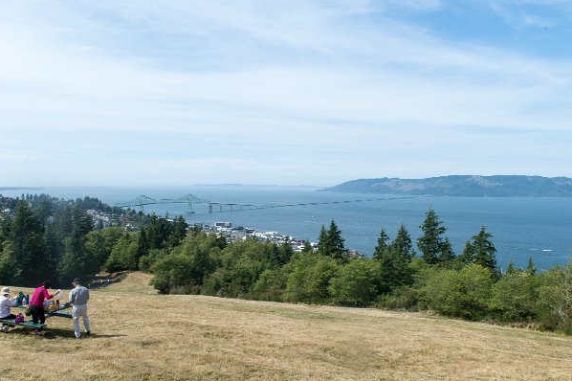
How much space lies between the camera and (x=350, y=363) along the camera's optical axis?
14.7m

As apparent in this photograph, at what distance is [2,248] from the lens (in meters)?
66.9

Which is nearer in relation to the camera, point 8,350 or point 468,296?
point 8,350

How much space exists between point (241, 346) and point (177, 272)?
1909 inches

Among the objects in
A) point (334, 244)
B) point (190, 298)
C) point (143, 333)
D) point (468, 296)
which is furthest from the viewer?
point (334, 244)

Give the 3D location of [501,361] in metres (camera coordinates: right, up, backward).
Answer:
(7.33, -5.82, -16.22)

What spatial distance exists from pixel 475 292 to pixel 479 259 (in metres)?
30.7

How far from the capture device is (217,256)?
71.7 metres

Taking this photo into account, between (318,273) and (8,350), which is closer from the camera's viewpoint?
(8,350)

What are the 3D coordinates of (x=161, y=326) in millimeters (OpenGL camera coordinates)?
(-4424, -4829, -16259)

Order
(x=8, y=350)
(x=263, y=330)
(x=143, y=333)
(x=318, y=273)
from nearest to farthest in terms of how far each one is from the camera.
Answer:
(x=8, y=350)
(x=143, y=333)
(x=263, y=330)
(x=318, y=273)

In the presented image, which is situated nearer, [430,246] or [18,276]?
[18,276]

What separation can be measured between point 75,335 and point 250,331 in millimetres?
6079

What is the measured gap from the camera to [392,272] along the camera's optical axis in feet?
173

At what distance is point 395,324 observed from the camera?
24148mm

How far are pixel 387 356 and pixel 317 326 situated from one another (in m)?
5.43

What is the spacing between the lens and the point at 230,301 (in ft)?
96.8

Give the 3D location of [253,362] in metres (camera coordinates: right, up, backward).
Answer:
(-0.90, -4.76, -12.87)

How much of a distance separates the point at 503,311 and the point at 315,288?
17.8 metres

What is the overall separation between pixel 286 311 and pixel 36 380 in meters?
17.7

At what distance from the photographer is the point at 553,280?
33.9 metres

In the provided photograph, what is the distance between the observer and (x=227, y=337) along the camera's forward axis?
15.8 m

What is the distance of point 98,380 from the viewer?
10.2 meters
